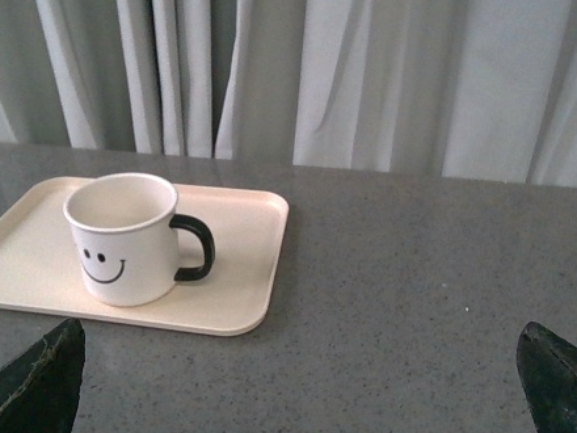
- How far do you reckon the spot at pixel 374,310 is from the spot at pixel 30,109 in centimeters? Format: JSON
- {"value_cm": 58.1}
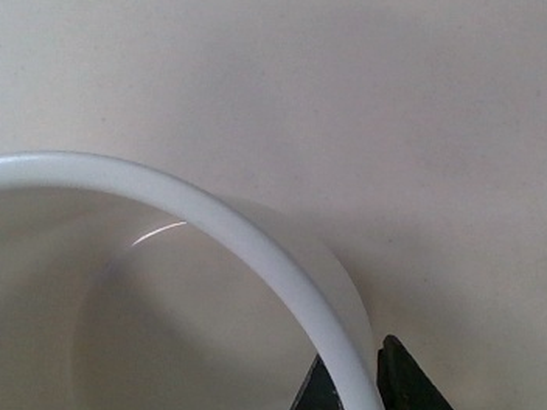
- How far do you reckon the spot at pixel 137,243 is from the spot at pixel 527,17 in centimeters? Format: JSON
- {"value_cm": 13.0}
